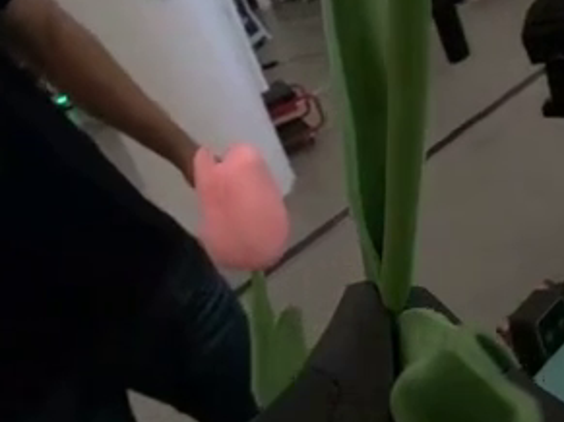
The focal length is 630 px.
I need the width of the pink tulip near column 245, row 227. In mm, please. 31 millimetres.
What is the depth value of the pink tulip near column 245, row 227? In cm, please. 22.2 centimetres.
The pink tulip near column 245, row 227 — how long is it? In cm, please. 4.3 centimetres.
